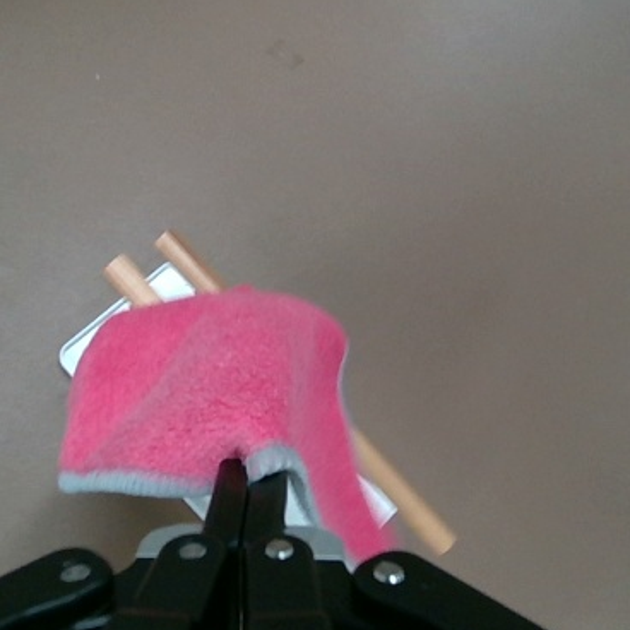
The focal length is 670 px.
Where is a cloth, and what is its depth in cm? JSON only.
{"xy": [202, 394], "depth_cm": 17.4}
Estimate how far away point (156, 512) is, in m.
0.423
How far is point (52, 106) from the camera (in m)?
0.491
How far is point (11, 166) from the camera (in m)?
0.466
